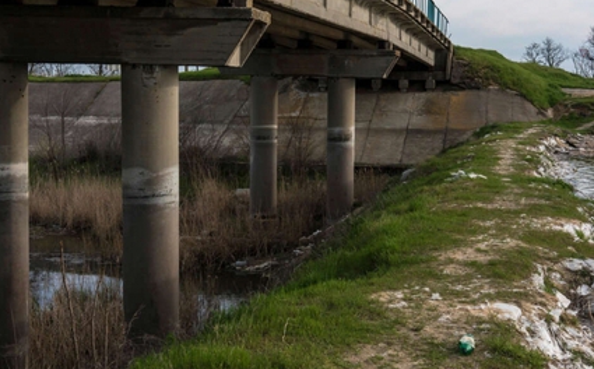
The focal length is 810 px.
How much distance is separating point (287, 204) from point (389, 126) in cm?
1205

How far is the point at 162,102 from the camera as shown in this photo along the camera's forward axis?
34.0 ft

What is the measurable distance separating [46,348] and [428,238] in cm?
494

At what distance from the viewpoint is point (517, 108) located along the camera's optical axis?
3598cm

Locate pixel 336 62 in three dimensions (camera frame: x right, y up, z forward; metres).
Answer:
(1.03, 3.21, 21.31)

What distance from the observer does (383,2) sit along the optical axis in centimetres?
1913

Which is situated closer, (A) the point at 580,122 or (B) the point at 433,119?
(B) the point at 433,119

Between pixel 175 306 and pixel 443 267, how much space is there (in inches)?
142

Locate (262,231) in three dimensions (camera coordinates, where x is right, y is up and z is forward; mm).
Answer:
(-777, -1041, 18073)

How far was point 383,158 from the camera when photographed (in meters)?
30.1

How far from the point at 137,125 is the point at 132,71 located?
0.68m

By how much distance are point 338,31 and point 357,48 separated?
2495mm

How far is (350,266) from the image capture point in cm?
983

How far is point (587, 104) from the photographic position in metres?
42.6

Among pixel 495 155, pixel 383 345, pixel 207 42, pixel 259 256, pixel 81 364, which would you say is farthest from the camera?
pixel 495 155

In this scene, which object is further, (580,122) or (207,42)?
(580,122)

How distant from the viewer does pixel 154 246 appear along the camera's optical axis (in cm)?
1030

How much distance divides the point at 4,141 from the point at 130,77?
179cm

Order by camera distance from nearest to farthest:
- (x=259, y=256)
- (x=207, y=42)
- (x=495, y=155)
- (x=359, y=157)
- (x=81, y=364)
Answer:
(x=81, y=364)
(x=207, y=42)
(x=259, y=256)
(x=495, y=155)
(x=359, y=157)

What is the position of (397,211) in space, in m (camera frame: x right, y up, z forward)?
(1.64, -0.44, 13.22)

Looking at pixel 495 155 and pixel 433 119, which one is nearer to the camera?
pixel 495 155

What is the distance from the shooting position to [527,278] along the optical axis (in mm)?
8875

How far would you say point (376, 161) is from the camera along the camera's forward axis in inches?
1178
